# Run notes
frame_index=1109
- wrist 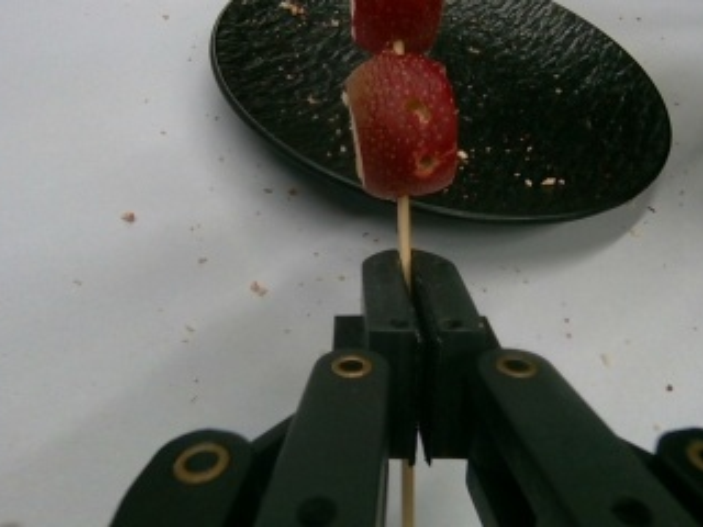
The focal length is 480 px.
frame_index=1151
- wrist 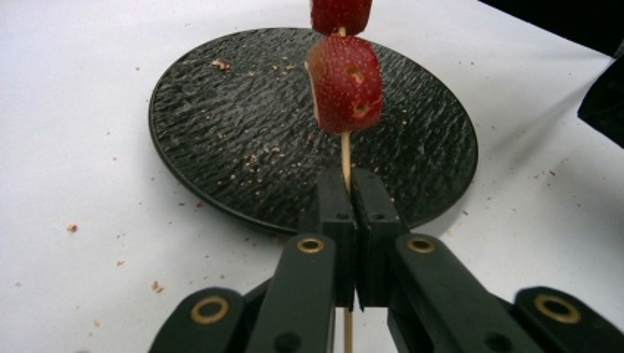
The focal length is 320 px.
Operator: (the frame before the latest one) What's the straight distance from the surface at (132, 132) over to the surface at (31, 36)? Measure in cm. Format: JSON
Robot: {"value_cm": 9.1}
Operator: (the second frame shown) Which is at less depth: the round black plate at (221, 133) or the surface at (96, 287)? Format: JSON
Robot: {"value": "surface at (96, 287)"}
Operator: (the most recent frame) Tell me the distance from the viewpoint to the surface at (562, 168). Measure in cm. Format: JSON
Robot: {"value_cm": 23.5}
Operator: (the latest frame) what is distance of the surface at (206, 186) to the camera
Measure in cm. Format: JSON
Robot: {"value_cm": 15.4}
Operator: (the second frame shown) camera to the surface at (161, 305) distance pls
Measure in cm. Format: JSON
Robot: {"value_cm": 13.7}
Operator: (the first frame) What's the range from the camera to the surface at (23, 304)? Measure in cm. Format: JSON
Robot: {"value_cm": 14.3}
